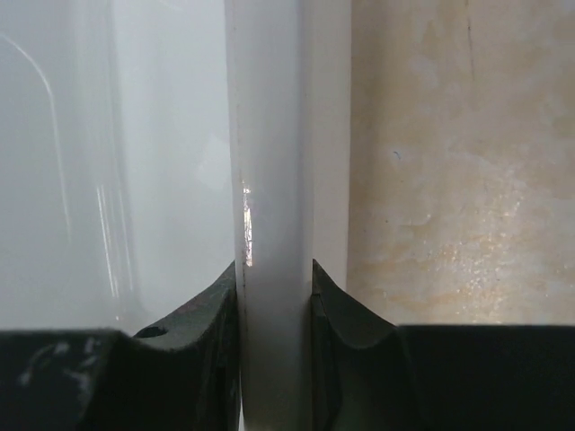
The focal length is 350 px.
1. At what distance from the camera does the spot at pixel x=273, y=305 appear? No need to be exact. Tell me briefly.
The spot at pixel x=273, y=305 is at a depth of 10 centimeters.
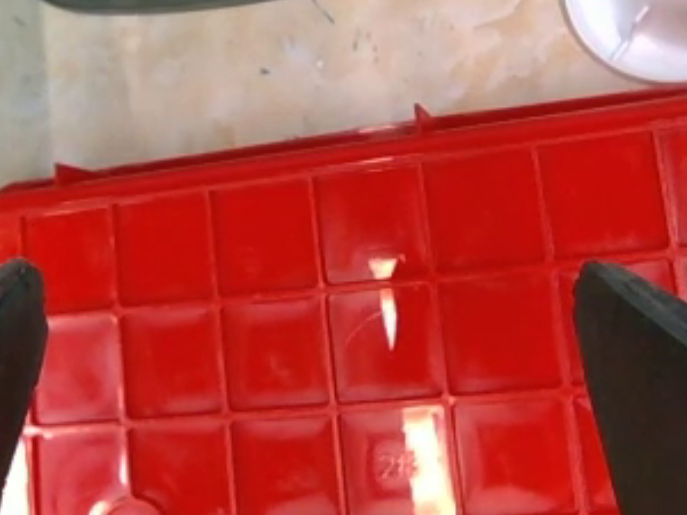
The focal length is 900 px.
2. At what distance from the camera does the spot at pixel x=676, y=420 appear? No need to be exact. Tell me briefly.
The spot at pixel x=676, y=420 is at a depth of 11 centimeters.
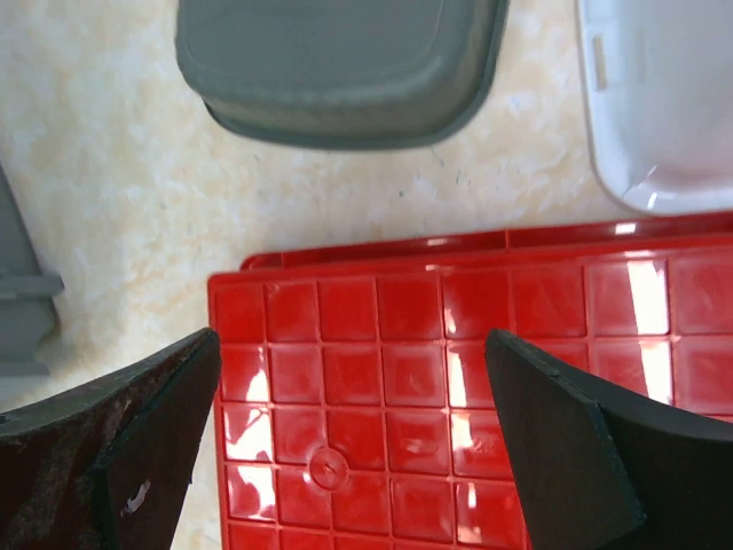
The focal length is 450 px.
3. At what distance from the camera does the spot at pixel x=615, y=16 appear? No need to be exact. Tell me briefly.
The spot at pixel x=615, y=16 is at a depth of 30 centimeters.
